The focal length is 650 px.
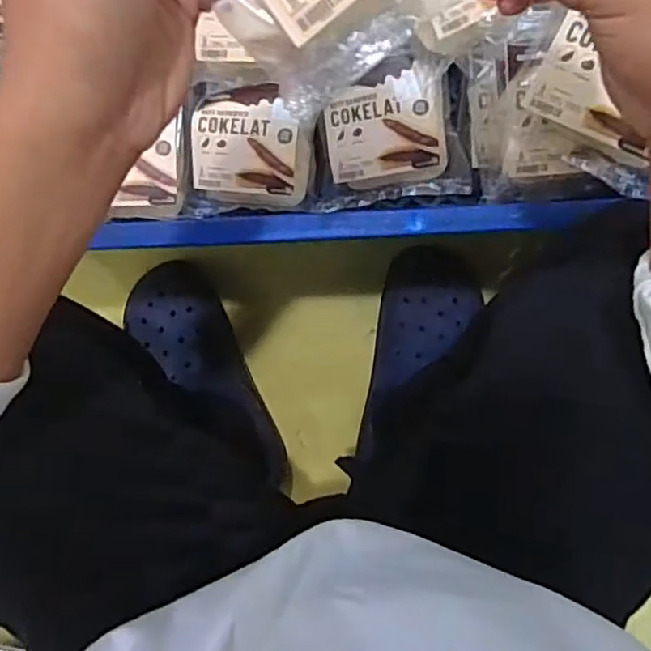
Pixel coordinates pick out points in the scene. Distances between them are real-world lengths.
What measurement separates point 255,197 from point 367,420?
0.953ft

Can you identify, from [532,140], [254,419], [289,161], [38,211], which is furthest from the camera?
[254,419]

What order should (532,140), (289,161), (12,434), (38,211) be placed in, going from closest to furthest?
(38,211), (12,434), (532,140), (289,161)

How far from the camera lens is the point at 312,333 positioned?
73.3 centimetres

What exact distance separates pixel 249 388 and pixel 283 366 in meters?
0.046

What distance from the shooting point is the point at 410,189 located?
1.802 ft

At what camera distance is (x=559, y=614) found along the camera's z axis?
0.293m

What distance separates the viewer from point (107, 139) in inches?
9.09

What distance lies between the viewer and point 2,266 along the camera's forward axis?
23.8 centimetres

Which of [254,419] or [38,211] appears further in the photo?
[254,419]

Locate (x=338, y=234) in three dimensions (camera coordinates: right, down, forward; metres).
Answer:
(0.009, -0.062, 0.442)

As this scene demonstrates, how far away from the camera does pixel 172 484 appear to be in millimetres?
448

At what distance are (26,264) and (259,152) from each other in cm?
30.3

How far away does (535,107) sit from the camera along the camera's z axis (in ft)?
1.389

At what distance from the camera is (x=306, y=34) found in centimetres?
24.6

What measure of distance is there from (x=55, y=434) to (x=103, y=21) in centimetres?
28.5

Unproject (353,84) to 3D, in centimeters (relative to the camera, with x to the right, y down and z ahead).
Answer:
(2.2, -19.3, 52.0)

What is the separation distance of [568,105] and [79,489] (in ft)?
1.313

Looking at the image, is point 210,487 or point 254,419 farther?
point 254,419

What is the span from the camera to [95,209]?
0.253 m

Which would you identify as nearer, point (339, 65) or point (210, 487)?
point (210, 487)

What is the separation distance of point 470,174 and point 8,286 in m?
0.385

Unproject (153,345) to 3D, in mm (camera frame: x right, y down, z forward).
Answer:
(-182, 21, 683)
